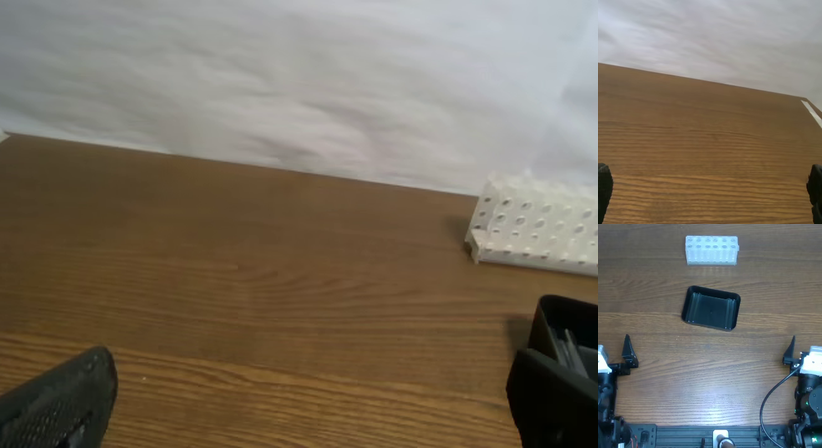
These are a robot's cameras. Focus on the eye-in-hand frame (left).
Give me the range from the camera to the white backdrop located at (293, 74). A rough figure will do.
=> I'd say 57 centimeters.
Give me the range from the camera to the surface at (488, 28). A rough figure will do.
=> I'd say 52 centimeters.
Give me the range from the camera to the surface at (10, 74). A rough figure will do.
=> I'd say 62 centimeters.
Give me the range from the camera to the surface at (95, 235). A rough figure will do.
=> I'd say 44 centimeters.
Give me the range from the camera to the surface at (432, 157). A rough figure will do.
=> I'd say 61 centimeters.
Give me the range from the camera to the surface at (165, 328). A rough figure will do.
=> I'd say 34 centimeters.
